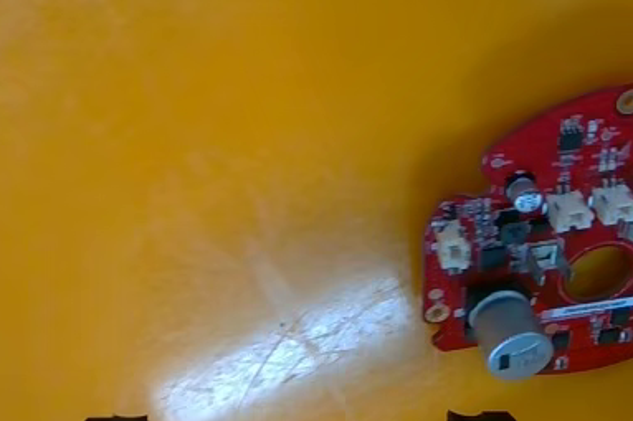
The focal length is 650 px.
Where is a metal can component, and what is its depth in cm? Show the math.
Location: (508, 331)
Edges: (490, 296), (530, 376)
Span in pixels = sqrt((530 - 490)^2 + (376 - 296)^2) = 89 px
Physical span: about 2.0 cm
Distance from the camera = focal length * physical span / span in pixels = 650 * 2.0 / 89 = 14.6 cm
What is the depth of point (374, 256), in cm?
16.5
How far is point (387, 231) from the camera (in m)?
0.16
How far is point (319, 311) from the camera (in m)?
0.17
